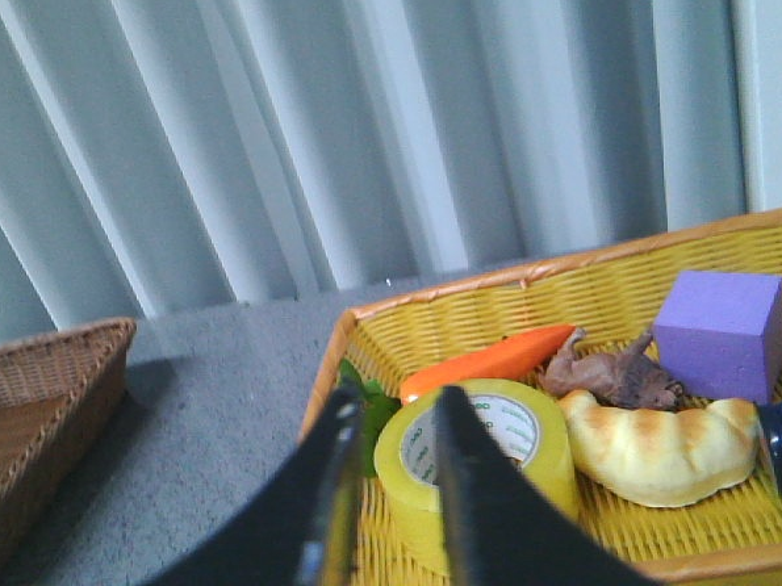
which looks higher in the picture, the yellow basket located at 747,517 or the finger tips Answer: In the picture, the finger tips appear higher than the yellow basket located at 747,517.
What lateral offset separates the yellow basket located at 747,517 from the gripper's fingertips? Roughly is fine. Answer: About 180 millimetres to the right.
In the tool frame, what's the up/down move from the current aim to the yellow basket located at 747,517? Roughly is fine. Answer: Around 166 millimetres down, I think.
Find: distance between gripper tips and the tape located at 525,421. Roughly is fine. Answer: 276 millimetres away.
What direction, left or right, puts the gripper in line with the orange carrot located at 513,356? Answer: I'm going with right.
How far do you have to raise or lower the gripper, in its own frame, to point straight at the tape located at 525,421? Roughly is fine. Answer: In the gripper's own frame, the vertical correction needed to align with the tape located at 525,421 is 150 millimetres down.
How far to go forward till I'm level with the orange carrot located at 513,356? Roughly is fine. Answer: 304 millimetres forward.
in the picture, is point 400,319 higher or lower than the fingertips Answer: Point 400,319 is higher in the picture.
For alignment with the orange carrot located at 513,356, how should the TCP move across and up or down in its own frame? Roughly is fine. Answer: You'd move 90 millimetres to the right and 156 millimetres down.
